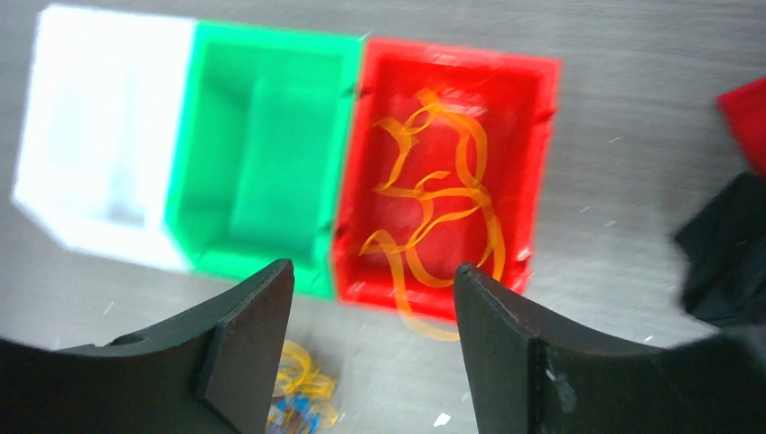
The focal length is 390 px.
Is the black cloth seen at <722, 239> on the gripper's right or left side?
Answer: right
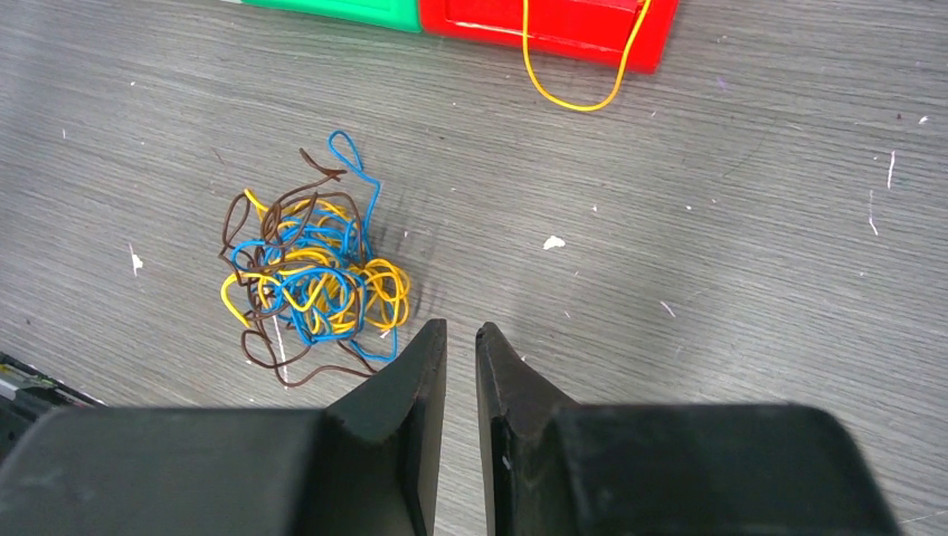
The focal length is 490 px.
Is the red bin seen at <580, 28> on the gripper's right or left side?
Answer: right
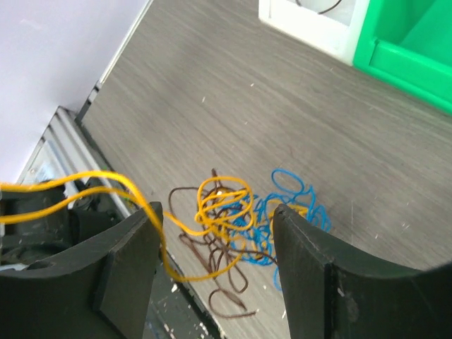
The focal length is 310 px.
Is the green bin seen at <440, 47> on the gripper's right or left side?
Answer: right
